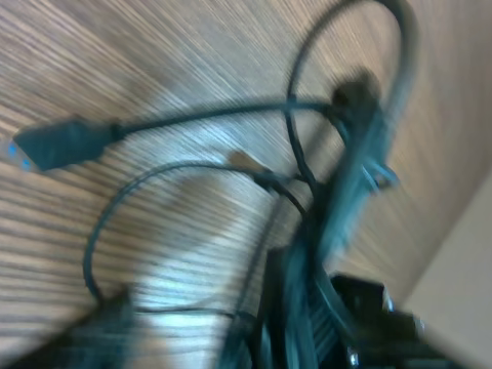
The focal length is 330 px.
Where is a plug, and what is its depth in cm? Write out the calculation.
Position in the image: (59, 144)
Edges: (57, 122), (67, 165)
Size in the image = sqrt((67 - 57)**2 + (165 - 122)**2) = 44 px
Real size ~ 2.1 cm
Distance from the camera = focal length * real size / size in the image = 330 * 2.1 / 44 = 15.8 cm
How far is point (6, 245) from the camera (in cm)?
16.3
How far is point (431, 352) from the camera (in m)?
0.061
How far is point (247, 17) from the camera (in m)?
0.193
